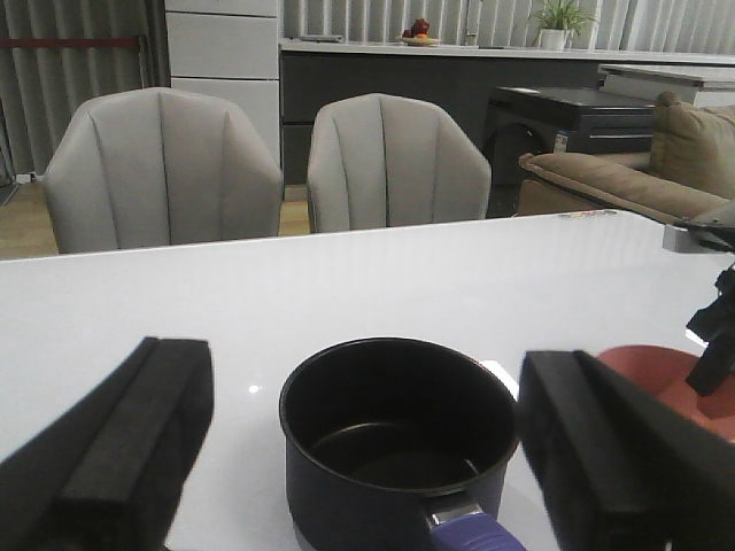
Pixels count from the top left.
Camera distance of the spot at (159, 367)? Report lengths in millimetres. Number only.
92

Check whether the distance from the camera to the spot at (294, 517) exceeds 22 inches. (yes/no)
no

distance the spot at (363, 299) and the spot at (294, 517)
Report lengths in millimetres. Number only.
361

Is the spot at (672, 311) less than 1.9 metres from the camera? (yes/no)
yes

